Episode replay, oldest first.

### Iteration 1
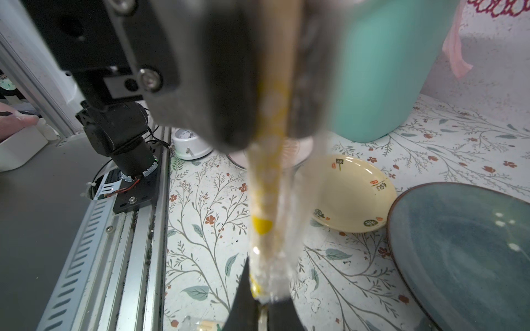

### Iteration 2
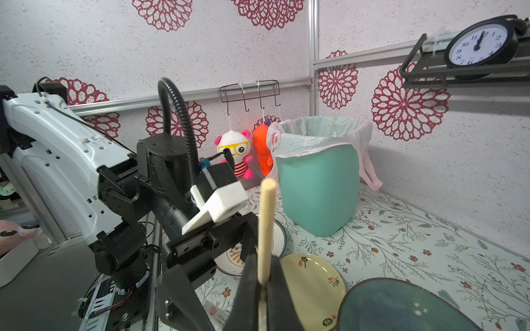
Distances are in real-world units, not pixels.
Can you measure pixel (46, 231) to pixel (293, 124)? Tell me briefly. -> 32.4 inches
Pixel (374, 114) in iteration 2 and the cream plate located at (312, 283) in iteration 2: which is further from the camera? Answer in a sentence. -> I think pixel (374, 114) in iteration 2.
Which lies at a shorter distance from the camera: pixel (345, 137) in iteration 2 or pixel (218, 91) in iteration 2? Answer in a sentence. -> Pixel (345, 137) in iteration 2 is closest.
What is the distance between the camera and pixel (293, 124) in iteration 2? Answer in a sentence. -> The camera is 22.5 inches from pixel (293, 124) in iteration 2.
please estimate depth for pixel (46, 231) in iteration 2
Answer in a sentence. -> It's about 22.5 inches away.
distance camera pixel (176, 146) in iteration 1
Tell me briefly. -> Somewhere near 15.8 inches.
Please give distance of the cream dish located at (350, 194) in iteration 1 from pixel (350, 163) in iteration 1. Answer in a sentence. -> The distance is about 2.5 inches.
